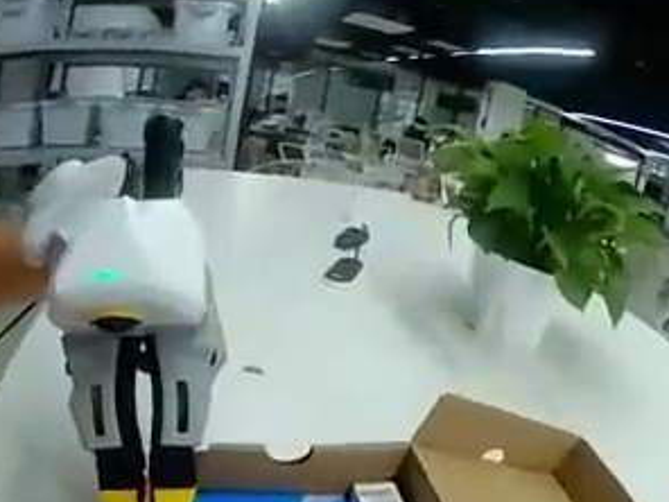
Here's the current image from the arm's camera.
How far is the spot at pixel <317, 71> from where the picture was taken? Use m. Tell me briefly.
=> Maybe 5.12 meters.
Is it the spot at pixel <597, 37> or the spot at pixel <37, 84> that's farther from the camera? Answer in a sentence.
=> The spot at pixel <597, 37>, it's more distant.
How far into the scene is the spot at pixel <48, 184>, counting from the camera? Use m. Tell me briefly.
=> 0.18 meters, roughly.
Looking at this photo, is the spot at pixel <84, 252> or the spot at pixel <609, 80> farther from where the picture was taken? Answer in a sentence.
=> The more distant is the spot at pixel <609, 80>.
